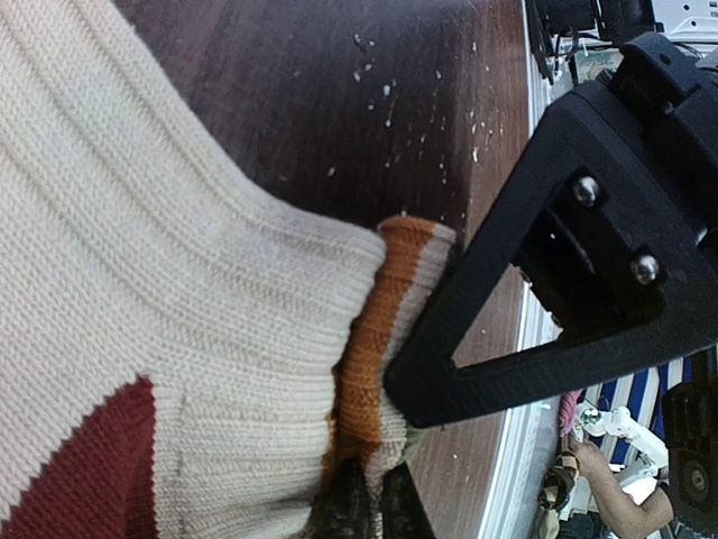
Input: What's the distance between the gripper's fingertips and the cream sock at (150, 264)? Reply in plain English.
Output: The gap from the gripper tips to the cream sock at (150, 264) is around 3.1 inches.
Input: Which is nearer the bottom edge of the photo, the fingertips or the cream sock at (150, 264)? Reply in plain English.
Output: The fingertips are closer to the bottom edge than the cream sock at (150, 264).
